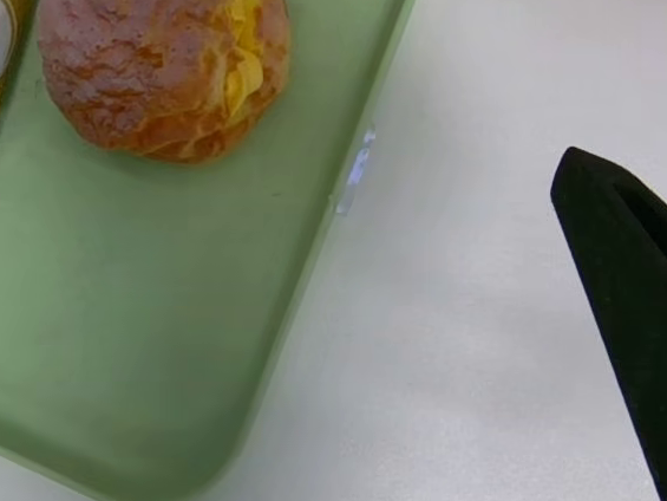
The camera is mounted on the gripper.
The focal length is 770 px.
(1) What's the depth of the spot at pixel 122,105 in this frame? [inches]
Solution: Around 7.9 in
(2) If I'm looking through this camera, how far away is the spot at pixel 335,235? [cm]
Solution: Around 25.1 cm
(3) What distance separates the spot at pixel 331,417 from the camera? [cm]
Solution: Around 24.9 cm
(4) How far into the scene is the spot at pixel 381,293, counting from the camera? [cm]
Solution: Around 25.1 cm
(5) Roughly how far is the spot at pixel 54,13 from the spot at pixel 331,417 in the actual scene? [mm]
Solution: Around 148 mm
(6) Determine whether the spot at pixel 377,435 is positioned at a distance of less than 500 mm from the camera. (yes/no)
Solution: Yes
